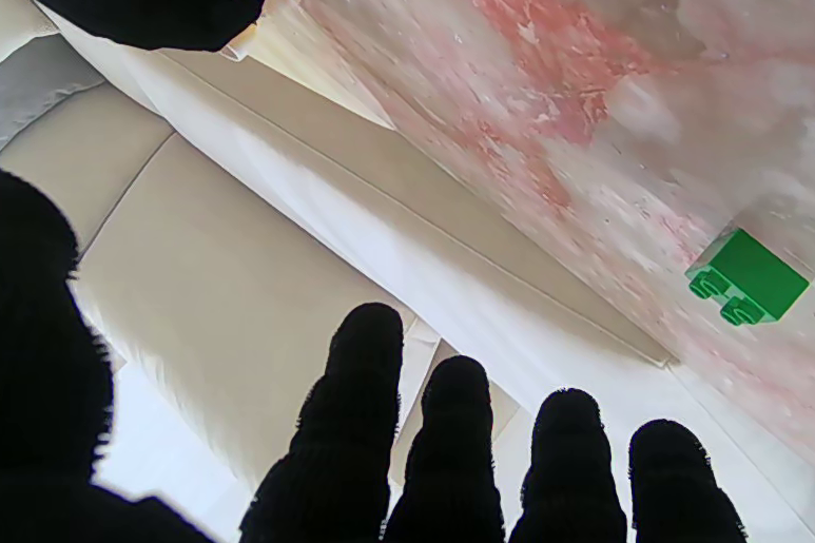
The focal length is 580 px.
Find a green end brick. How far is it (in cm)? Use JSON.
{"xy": [741, 277], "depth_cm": 21.7}
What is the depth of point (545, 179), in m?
0.355
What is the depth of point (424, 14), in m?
0.280
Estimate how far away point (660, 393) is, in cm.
48.6
